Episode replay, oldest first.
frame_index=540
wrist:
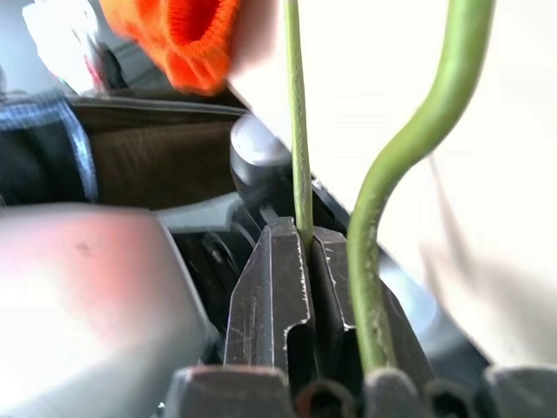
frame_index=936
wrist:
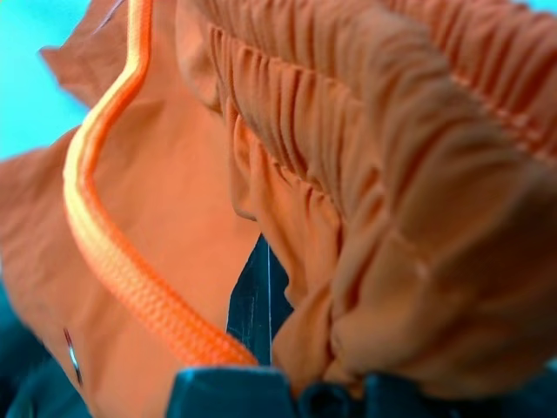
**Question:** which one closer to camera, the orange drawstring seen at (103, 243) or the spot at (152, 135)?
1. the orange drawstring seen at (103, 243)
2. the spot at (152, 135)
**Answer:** 1

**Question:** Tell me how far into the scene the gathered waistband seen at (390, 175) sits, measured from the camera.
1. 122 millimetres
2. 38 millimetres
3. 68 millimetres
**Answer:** 3

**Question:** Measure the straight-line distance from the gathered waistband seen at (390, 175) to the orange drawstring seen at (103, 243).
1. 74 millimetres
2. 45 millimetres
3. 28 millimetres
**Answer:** 1

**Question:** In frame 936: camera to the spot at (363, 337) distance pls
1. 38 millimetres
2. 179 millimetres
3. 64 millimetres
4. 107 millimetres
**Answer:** 3

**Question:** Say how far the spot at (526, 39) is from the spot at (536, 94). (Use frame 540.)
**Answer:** 13 millimetres.

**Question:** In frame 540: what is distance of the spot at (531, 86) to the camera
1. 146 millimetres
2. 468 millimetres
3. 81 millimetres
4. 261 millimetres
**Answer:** 3

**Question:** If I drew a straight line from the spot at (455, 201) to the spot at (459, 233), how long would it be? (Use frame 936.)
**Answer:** 6 millimetres.

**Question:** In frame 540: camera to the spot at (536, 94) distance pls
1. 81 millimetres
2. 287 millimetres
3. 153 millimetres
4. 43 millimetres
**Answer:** 1

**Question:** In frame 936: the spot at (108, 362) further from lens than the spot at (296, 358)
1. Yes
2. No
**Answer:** 1

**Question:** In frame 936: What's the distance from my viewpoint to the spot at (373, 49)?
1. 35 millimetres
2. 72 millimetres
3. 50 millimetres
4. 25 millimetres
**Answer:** 2

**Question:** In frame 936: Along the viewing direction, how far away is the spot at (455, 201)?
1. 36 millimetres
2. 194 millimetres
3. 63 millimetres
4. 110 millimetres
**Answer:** 3

